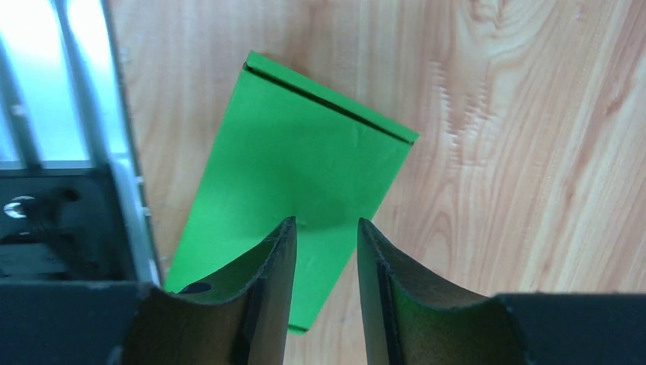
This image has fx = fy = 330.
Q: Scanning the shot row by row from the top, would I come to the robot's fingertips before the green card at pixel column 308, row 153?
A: No.
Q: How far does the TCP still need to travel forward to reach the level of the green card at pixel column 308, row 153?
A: 0.7 in.
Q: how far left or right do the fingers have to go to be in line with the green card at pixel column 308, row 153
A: Maybe 0.3 in to the left.
